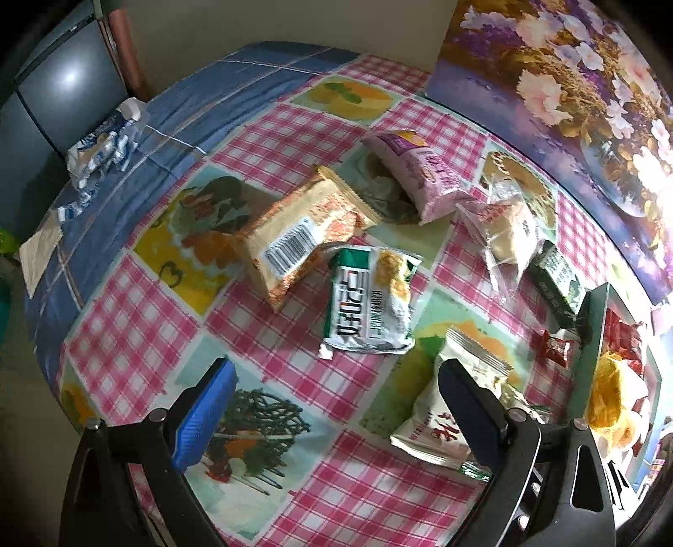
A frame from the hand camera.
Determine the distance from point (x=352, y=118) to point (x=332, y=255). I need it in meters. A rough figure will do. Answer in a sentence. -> A straight line from point (x=352, y=118) to point (x=332, y=255) would be 0.20 m long.
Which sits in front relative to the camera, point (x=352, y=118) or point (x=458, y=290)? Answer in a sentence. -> Between point (x=352, y=118) and point (x=458, y=290), the lens is nearest to point (x=458, y=290).
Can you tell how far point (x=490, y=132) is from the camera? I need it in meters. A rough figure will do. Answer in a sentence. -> The estimated depth of point (x=490, y=132) from the camera is 0.27 m.
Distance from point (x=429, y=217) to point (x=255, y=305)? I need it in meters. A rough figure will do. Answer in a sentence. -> The direct distance between point (x=255, y=305) and point (x=429, y=217) works out to 0.15 m.
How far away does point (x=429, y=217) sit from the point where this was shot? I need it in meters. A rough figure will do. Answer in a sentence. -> From the lens, point (x=429, y=217) is about 0.19 m away.
